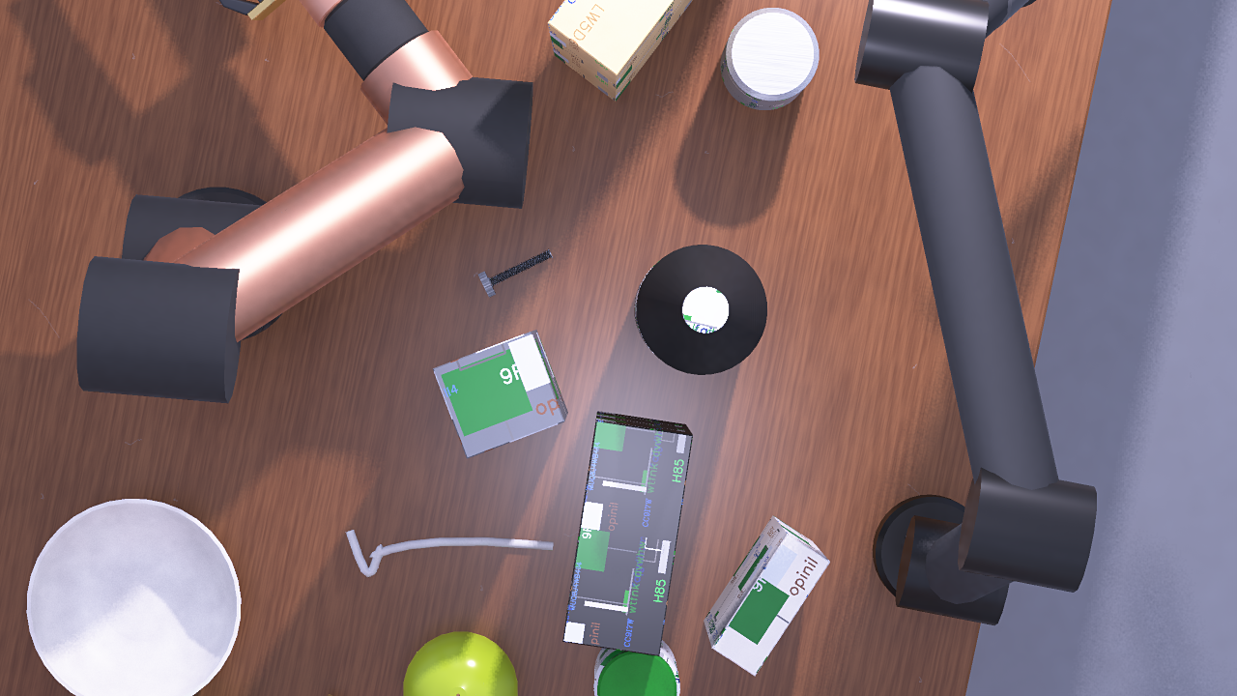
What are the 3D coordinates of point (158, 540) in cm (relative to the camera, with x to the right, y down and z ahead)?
(-34.1, 14.3, 242.4)

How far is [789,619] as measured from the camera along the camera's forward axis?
223.5 cm

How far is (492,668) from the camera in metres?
2.366

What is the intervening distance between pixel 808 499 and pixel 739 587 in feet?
0.446

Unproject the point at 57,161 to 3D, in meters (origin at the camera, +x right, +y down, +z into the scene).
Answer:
(-0.417, -0.138, 2.427)

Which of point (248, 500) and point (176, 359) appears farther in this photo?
point (248, 500)

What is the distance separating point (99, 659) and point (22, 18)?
1.573ft

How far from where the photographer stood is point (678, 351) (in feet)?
7.137

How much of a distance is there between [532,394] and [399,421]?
0.227 meters

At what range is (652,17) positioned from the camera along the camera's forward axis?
2.149 meters

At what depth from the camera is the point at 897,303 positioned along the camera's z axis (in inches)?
95.67

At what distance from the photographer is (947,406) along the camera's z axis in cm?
243.1

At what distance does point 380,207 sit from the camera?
7.173 ft

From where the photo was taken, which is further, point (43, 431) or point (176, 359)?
point (43, 431)

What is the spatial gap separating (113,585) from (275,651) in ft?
0.427

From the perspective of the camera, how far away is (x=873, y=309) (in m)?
2.430

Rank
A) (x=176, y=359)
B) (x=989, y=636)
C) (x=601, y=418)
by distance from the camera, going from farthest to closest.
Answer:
1. (x=989, y=636)
2. (x=601, y=418)
3. (x=176, y=359)
